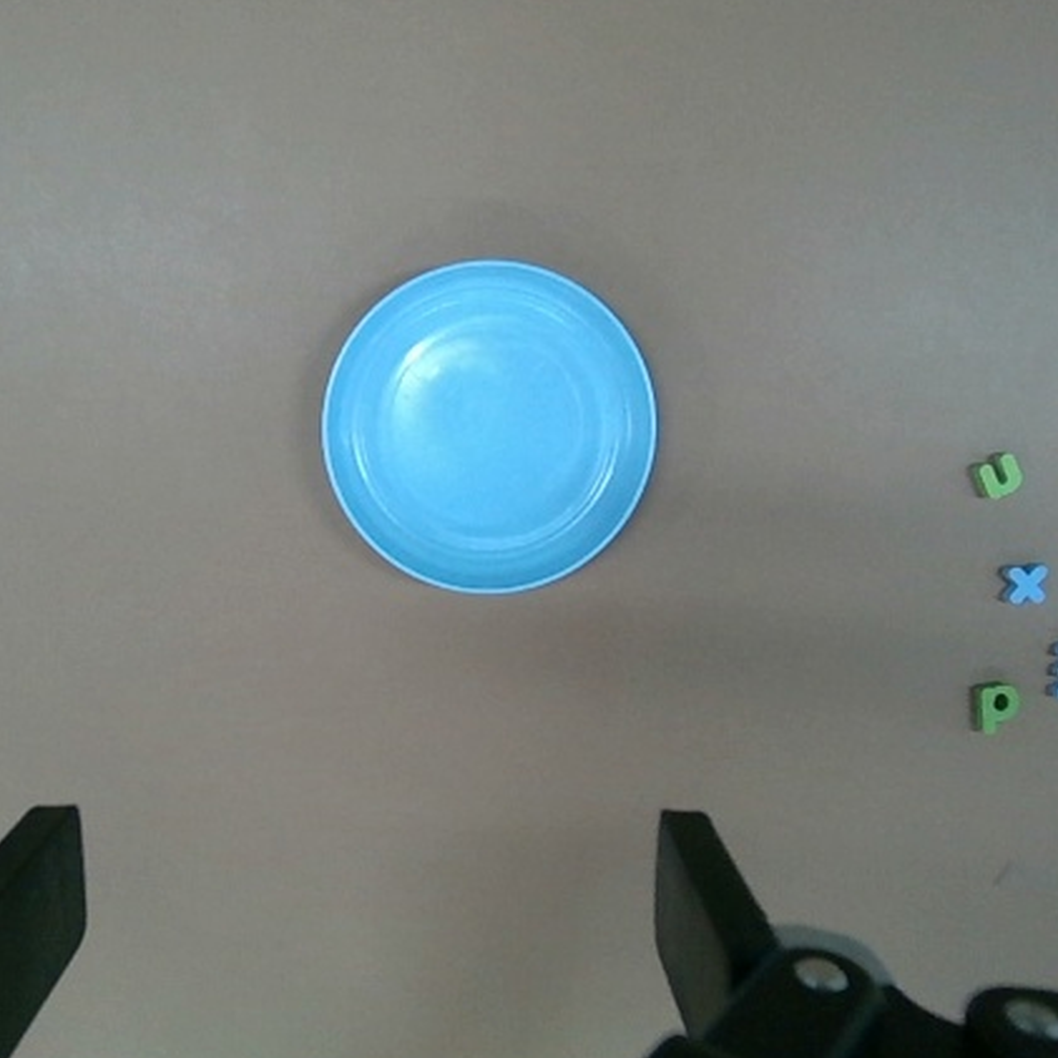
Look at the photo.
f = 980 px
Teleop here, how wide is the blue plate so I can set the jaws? Around 200 mm
